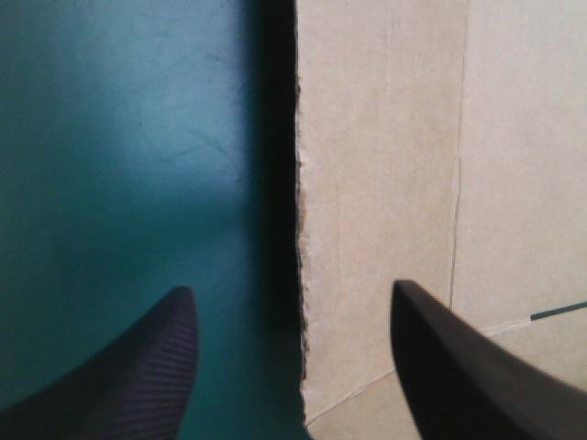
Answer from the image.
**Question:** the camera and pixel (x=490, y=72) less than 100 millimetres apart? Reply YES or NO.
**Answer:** NO

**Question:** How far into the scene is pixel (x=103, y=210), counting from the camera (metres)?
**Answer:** 0.160 metres

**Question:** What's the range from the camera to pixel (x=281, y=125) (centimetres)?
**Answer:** 18.0 centimetres

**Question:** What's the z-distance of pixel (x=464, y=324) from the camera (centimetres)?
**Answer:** 9.3 centimetres

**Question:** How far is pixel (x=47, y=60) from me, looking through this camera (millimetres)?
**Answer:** 146 millimetres

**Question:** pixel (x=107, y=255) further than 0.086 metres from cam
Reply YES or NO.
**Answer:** YES

